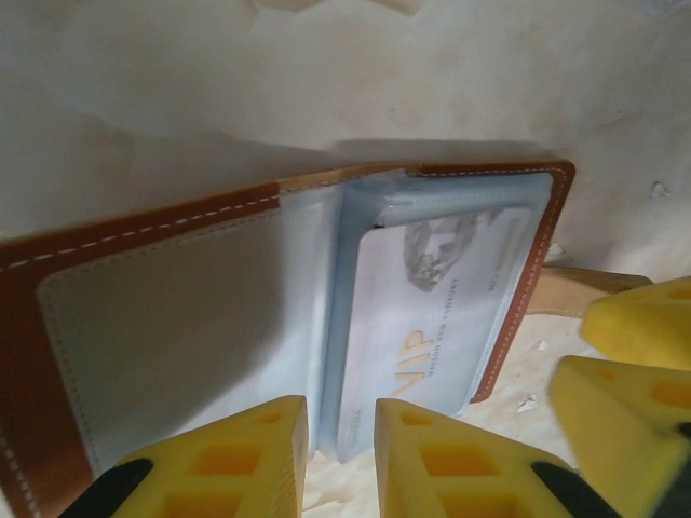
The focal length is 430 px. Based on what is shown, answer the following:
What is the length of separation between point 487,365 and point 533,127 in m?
0.090

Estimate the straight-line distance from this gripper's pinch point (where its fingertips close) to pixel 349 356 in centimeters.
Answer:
2.2

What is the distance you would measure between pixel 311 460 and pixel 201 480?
10.9 cm

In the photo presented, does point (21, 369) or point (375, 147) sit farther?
point (375, 147)

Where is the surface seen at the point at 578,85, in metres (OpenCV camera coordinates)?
(0.070, -0.051, 0.122)

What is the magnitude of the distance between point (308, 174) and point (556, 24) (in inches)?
2.99

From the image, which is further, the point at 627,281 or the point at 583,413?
the point at 627,281

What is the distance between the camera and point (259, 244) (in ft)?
0.298

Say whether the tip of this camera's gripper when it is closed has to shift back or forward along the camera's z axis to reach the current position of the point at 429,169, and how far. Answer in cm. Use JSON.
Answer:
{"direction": "forward", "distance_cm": 1.8}

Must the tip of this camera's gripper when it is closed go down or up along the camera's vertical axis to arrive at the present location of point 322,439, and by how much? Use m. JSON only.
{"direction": "down", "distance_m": 0.023}

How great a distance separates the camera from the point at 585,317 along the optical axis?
147 millimetres

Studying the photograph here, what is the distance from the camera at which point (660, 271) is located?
20.2 cm

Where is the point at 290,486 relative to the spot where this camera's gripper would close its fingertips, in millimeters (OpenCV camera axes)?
(-9, 3, -24)

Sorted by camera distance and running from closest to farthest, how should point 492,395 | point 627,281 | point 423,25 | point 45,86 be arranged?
point 45,86 → point 423,25 → point 627,281 → point 492,395

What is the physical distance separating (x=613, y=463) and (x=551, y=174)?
3.18 inches

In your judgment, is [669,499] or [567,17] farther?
[567,17]

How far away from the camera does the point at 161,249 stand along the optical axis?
0.264 feet

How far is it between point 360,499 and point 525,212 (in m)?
0.148

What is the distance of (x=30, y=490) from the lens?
0.088 metres

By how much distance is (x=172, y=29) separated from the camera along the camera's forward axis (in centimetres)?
7.5

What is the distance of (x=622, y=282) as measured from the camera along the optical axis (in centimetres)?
15.3

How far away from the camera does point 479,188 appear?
108 millimetres

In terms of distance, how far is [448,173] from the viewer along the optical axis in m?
0.114

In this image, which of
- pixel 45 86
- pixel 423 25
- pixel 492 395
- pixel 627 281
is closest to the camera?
pixel 45 86

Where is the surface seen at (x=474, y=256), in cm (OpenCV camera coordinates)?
(3.8, -0.2, 11.7)

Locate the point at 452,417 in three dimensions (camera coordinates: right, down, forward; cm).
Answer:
(4.4, 6.0, 16.4)

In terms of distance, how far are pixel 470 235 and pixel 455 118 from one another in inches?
1.21
